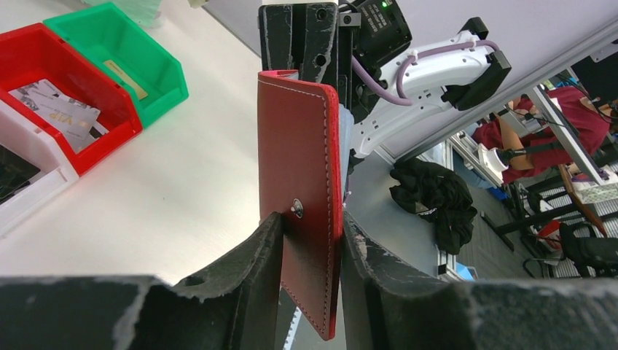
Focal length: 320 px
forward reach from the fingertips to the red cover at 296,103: 2.0 cm
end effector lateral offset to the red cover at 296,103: left by 0.5 cm
